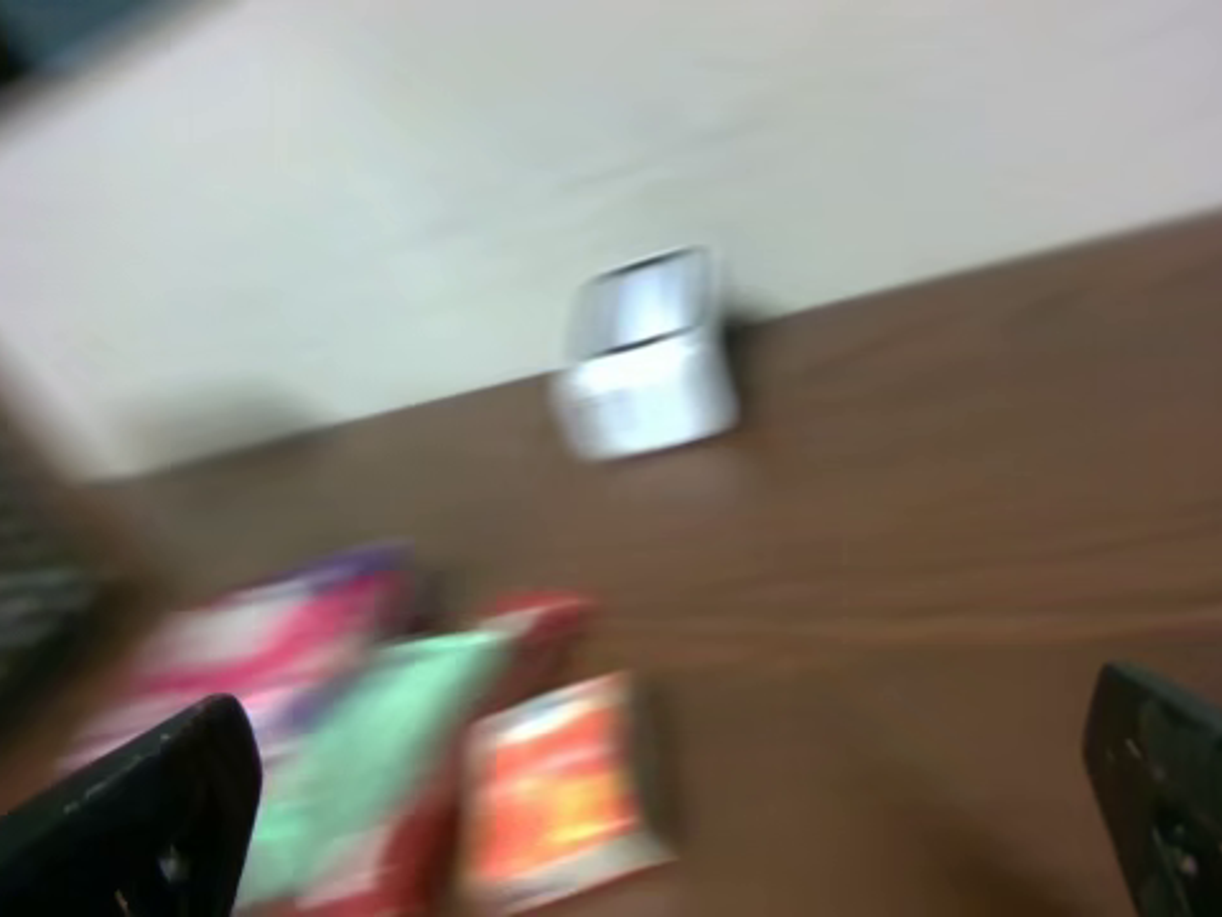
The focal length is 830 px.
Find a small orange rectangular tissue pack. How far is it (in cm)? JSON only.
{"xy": [561, 831], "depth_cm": 27.3}
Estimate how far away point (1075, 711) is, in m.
0.27
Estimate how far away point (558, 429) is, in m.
0.61
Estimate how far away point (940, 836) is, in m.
0.25
